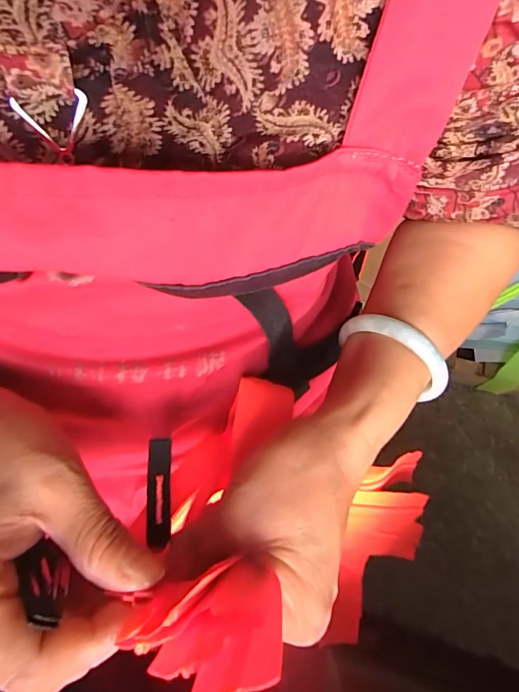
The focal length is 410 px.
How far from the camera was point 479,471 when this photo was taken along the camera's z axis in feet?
3.320

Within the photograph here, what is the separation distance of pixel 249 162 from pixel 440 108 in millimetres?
71

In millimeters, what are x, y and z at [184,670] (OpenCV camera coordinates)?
(-25, 105, 152)

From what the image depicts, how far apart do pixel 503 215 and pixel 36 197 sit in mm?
264

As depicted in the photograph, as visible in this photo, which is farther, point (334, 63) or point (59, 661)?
point (59, 661)

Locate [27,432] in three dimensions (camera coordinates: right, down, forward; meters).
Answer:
(-0.104, 0.037, 0.191)

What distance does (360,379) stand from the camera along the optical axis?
0.235 meters

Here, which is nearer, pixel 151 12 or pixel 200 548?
pixel 151 12

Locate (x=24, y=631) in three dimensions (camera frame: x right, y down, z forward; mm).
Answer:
(-81, 97, 157)

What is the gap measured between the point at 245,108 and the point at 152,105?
0.112 ft

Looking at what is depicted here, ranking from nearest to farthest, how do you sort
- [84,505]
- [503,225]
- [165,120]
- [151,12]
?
[151,12], [165,120], [84,505], [503,225]

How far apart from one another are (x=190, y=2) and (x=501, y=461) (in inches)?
44.32

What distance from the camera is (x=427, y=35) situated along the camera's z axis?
12.5cm

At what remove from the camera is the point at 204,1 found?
122 millimetres

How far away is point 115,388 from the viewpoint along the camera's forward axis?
237mm

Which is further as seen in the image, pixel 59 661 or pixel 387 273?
pixel 387 273

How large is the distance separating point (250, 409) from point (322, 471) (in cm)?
6.5

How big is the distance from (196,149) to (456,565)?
1073 millimetres

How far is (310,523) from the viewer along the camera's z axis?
0.190m

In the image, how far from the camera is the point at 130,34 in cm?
12.7

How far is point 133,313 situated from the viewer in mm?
221

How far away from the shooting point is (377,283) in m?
0.294

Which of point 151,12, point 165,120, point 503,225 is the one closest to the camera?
point 151,12
